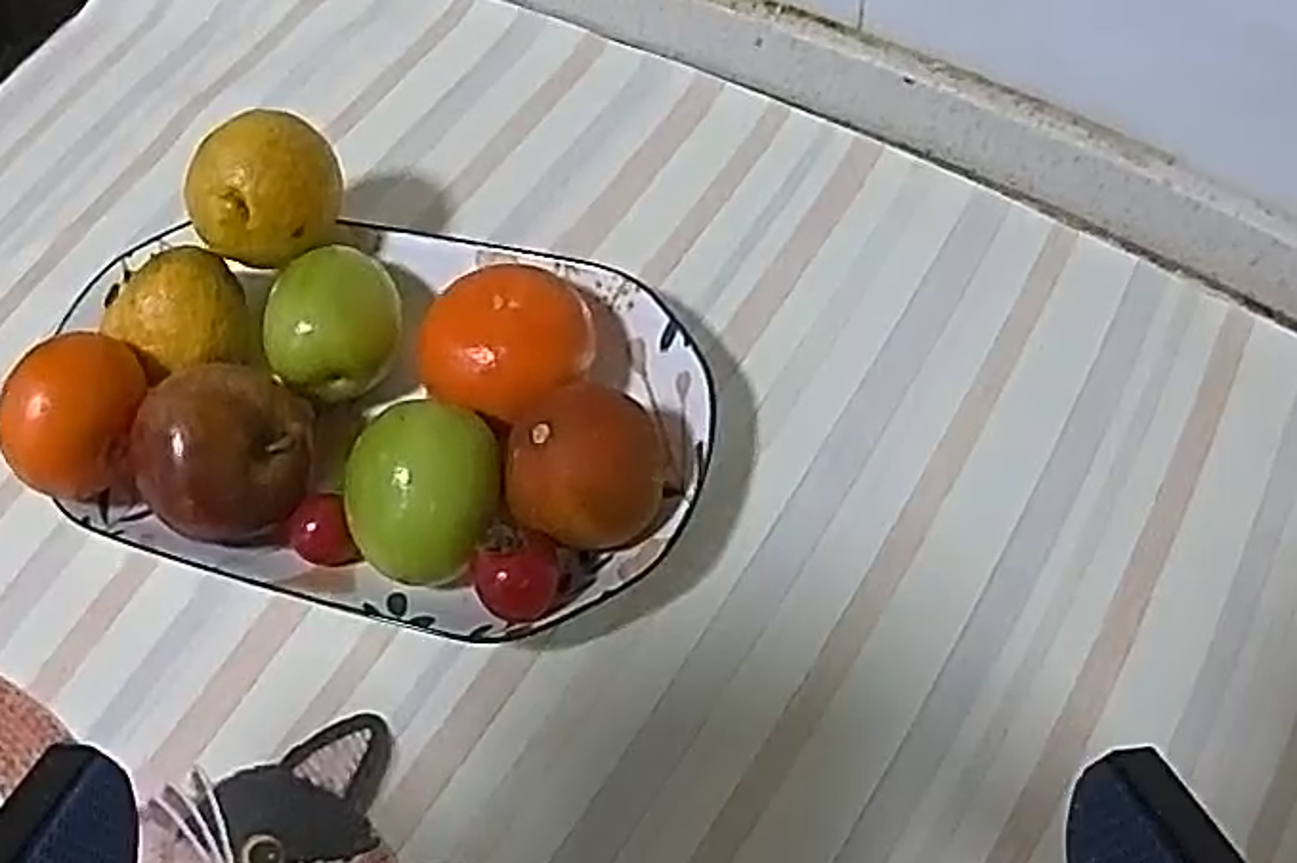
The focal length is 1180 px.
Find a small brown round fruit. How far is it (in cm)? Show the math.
Position in the image: (589, 461)
Opposite edges: (577, 546), (597, 383)
Size in the image = √((597 − 577)² + (546 − 383)²) = 164 px
Physical size ≈ 5.3 cm
Distance from the camera = focal length × physical size / size in the image = 1180 × 5.3 / 164 = 38.1 cm
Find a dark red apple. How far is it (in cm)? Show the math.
Position in the image: (218, 443)
Opposite edges: (219, 363), (219, 541)
Size in the image = 541 − 363 = 178 px
Physical size ≈ 6.1 cm
Distance from the camera = focal length × physical size / size in the image = 1180 × 6.1 / 178 = 40.4 cm
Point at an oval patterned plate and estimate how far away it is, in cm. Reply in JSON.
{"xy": [663, 365], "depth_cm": 43.7}
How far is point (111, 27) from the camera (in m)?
0.618
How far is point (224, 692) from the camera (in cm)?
41.0
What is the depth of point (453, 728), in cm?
39.7
